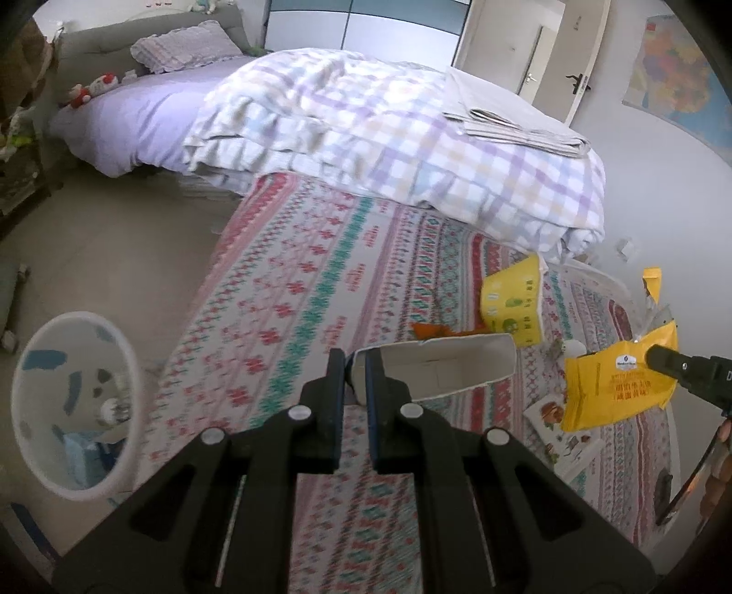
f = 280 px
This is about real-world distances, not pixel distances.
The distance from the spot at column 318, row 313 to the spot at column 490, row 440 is 19 centimeters.
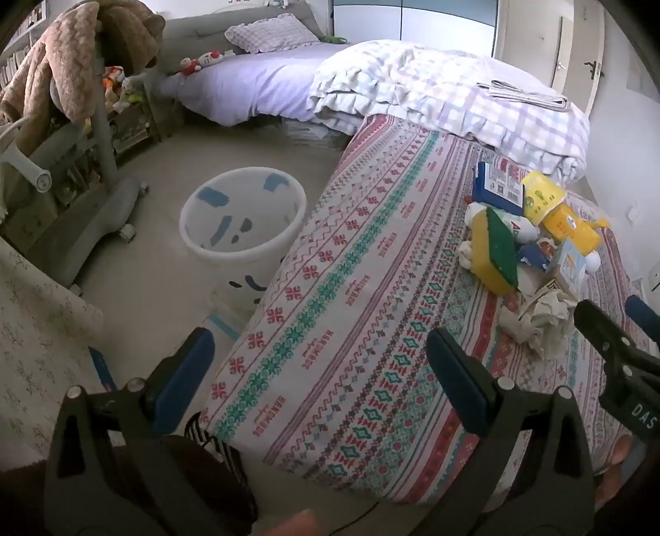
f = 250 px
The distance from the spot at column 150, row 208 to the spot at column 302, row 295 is 91 centimeters.
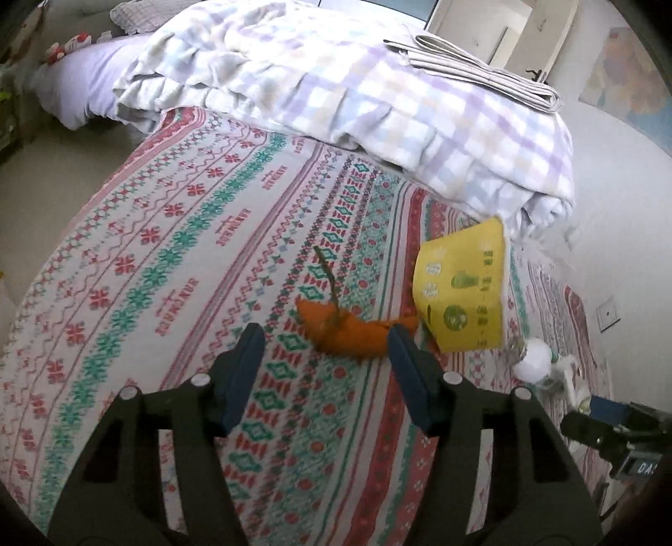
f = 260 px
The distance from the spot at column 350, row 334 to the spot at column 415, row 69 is 25 centimeters.
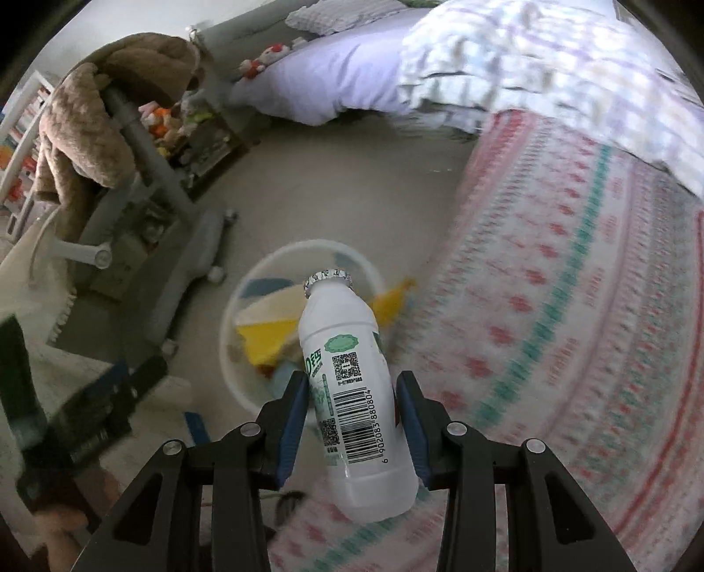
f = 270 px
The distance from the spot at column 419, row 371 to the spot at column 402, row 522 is 11 centimeters.
